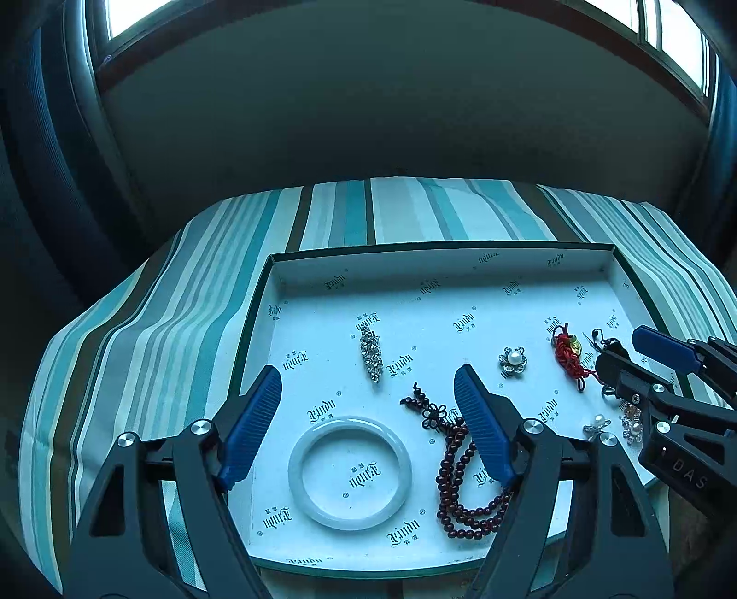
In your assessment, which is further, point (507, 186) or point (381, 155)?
point (381, 155)

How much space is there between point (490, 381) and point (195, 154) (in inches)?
28.19

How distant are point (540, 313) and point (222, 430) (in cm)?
23.0

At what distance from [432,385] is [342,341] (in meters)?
0.071

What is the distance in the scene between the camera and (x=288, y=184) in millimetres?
611

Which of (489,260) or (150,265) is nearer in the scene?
(489,260)

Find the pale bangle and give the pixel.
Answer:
(295,466)

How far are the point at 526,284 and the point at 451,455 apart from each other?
6.42 inches

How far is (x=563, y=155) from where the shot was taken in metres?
0.539

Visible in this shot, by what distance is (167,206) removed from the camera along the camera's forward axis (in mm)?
603

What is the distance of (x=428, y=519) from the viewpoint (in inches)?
4.71

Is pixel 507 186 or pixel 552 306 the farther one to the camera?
pixel 507 186

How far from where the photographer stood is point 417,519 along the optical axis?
0.120m

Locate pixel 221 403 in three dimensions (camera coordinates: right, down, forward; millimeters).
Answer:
(-106, 75, 174)

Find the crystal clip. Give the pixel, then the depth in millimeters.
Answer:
(371, 350), 187 millimeters

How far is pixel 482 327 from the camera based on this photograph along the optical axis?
19.9 centimetres

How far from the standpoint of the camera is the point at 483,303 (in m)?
0.213

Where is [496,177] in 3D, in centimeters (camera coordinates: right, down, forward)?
(32.1, -30.3, 60.7)

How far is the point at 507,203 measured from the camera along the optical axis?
0.332 meters
